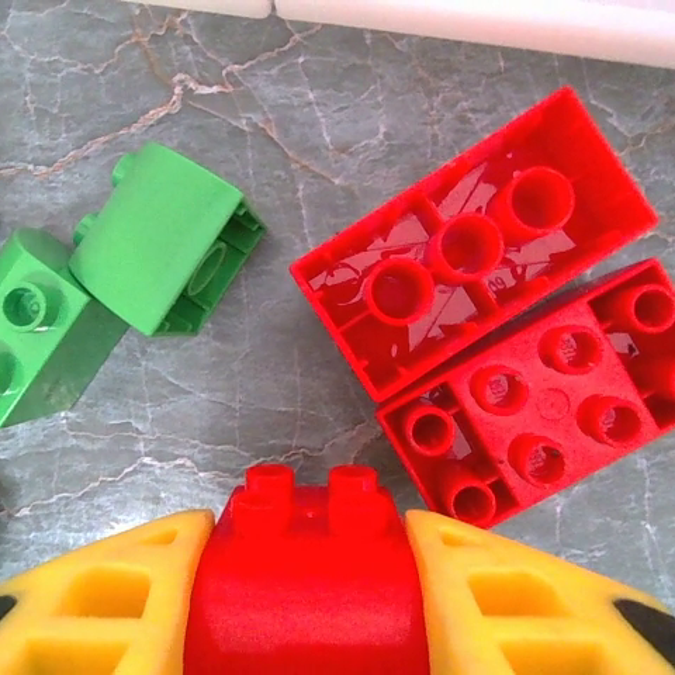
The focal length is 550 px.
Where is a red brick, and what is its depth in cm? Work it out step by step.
Location: (310, 612)
Edges: (198, 569), (415, 569)
Size in the image = 415 - 198 = 217 px
True size ≈ 2.8 cm
Distance = focal length · true size / size in the image = 550 · 2.8 / 217 = 7.1 cm
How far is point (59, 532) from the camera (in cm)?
13.3
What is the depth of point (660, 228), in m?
0.125
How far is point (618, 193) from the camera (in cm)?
10.4
